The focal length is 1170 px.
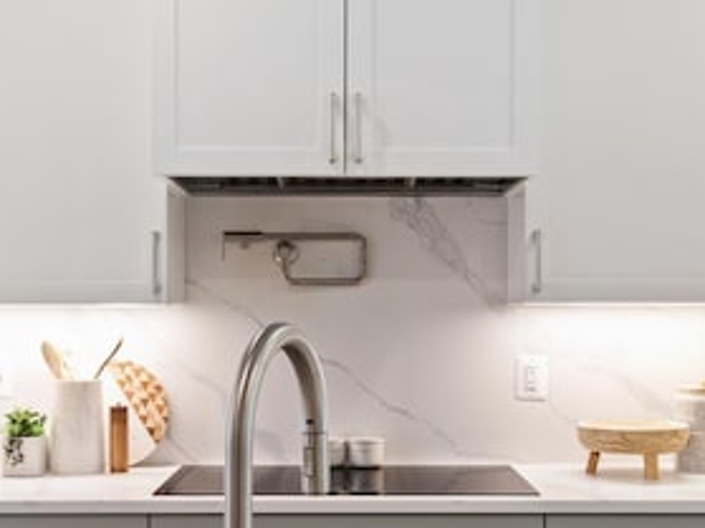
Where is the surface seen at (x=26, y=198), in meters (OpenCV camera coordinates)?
(-0.78, -0.16, 2.85)

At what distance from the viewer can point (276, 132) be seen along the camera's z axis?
2730 mm

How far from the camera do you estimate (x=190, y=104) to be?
273 cm

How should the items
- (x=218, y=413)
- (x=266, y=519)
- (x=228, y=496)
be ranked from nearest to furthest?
(x=228, y=496)
(x=266, y=519)
(x=218, y=413)

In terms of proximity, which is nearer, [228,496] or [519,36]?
[228,496]

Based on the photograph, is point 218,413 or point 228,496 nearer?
point 228,496

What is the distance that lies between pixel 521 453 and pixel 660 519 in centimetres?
64

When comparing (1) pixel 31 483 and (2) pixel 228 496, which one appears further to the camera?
(1) pixel 31 483

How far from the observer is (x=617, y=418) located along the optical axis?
10.2 ft

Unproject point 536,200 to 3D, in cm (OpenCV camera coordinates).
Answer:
(44, -15, 283)

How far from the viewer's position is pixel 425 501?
8.15 ft

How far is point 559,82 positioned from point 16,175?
52.2 inches

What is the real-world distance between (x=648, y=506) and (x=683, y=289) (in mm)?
582

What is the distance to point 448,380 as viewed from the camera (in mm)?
3125

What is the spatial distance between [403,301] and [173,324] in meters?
0.62

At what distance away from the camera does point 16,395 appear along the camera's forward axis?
3.13 metres

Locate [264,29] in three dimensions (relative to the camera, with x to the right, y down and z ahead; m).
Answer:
(-0.20, -0.54, 2.74)

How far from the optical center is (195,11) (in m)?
2.74

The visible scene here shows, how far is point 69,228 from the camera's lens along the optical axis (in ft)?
9.31

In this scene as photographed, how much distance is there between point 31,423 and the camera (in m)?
2.87

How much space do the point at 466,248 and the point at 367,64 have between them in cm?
64

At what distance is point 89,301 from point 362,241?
2.42ft

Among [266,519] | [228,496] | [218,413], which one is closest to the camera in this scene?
[228,496]
